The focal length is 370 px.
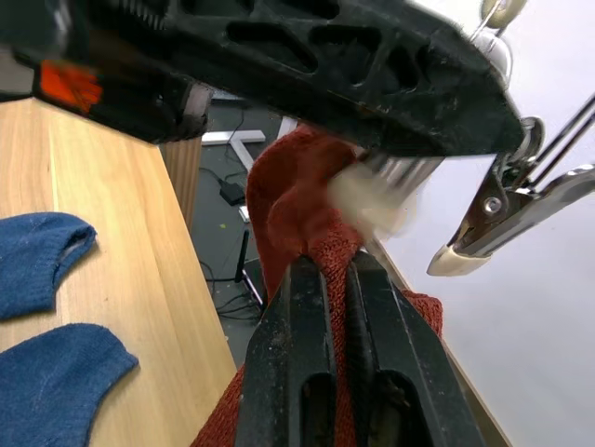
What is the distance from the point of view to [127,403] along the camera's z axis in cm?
22.5

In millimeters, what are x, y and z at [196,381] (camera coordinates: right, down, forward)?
(-69, 110, 247)

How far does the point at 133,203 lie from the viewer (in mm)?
346

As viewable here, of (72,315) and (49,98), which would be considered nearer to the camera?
(49,98)

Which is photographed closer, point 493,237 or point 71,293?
point 493,237

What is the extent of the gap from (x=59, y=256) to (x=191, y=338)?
0.121 m

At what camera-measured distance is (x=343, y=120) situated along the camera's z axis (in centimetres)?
6.7

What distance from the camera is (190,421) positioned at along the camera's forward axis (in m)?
0.229

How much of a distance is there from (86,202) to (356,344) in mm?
337

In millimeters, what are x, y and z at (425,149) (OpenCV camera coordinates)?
(24, -13, 68)

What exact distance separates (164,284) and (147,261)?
0.027m

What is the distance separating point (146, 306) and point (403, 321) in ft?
0.830

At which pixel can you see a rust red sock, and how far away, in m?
(297, 199), 0.101 m

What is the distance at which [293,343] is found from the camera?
0.061 meters

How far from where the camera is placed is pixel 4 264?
0.259m

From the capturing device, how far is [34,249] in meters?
0.272

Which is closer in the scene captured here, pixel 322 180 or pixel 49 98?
pixel 49 98

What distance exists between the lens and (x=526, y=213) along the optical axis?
0.090m
